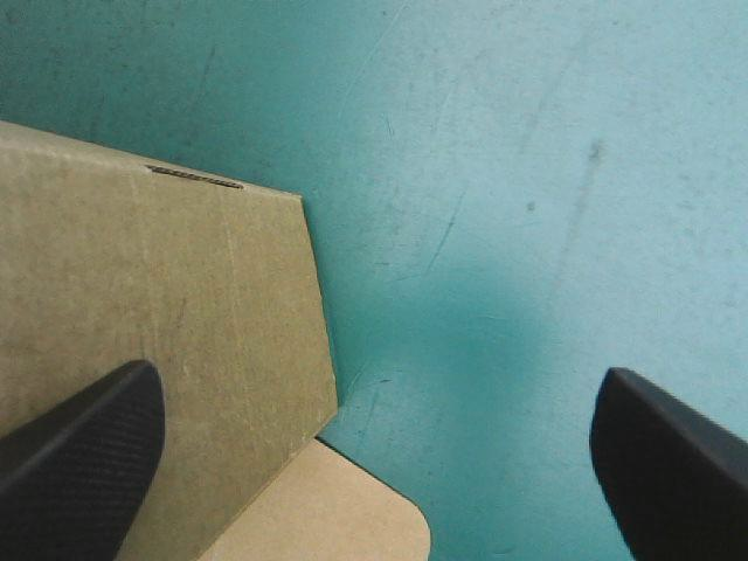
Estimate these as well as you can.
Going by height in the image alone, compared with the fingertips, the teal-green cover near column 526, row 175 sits higher.
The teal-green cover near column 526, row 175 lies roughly 18cm from the fingertips.
